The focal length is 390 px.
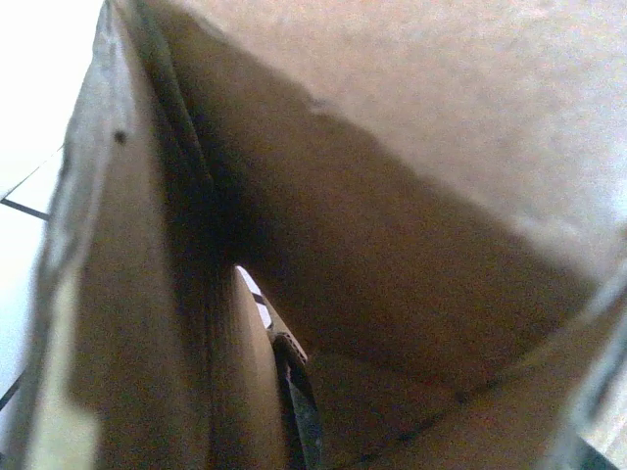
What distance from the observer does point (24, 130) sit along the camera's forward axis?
0.24 m

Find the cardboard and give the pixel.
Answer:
(391, 196)

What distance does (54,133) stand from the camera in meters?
0.25

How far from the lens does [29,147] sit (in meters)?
0.24

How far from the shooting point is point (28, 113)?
236 millimetres

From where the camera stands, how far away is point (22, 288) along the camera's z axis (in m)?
0.20
